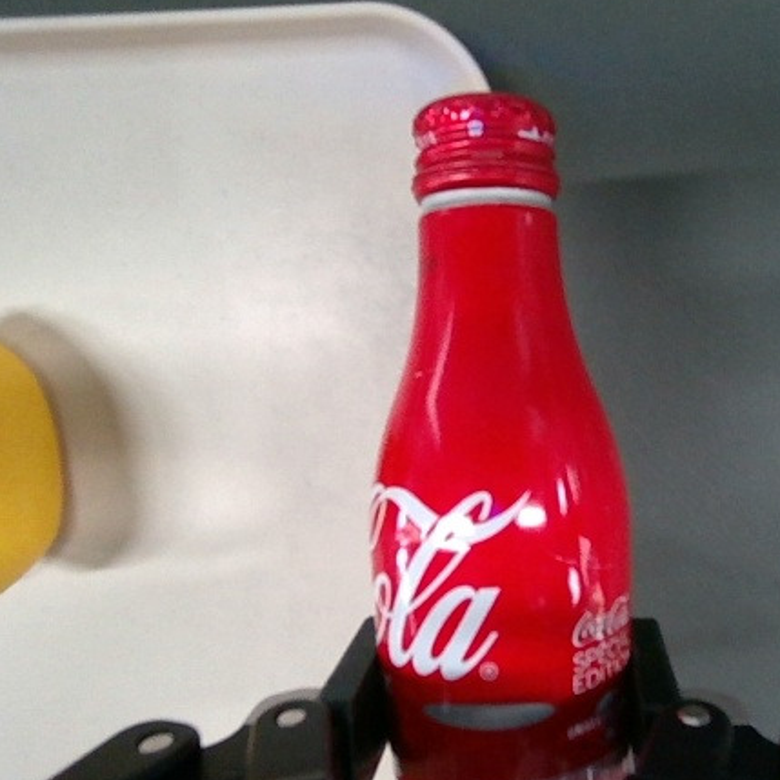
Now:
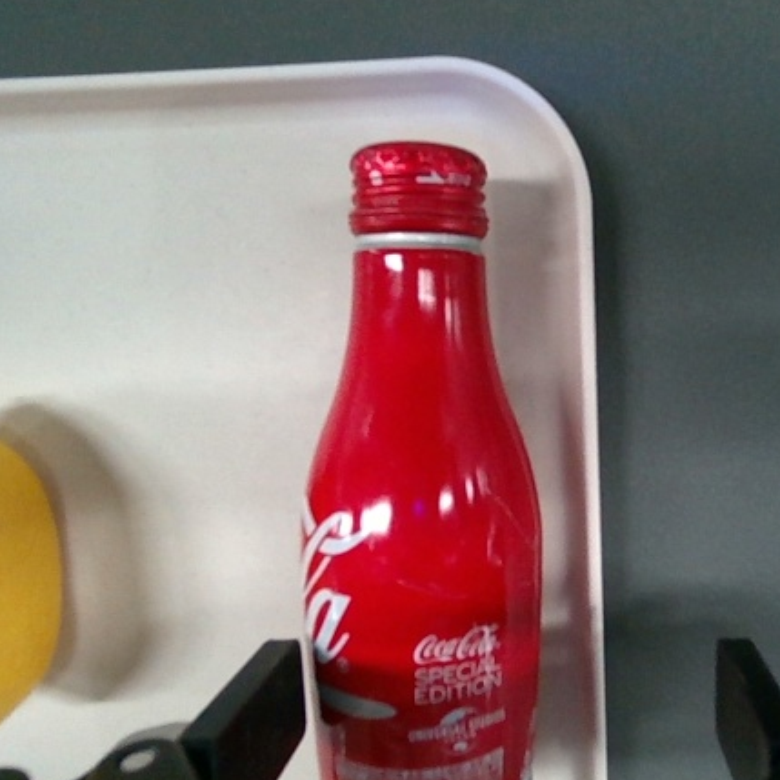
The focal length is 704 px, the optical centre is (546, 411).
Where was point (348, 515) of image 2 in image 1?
moved
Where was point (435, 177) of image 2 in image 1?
moved
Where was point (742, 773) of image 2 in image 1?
on the gripper
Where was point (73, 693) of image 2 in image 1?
[75, 562]
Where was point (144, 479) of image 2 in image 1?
[127, 380]
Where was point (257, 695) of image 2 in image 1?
on the gripper
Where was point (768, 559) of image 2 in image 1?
[662, 435]
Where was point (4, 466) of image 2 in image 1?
[5, 367]
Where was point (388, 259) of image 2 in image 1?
moved
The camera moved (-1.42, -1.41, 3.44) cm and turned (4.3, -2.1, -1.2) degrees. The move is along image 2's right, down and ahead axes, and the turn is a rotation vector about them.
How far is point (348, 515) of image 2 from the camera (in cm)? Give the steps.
In image 1: it moved, so can't triangulate
Depth: about 13.3 cm
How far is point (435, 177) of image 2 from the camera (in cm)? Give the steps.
In image 1: it moved, so can't triangulate
Depth: about 13.3 cm
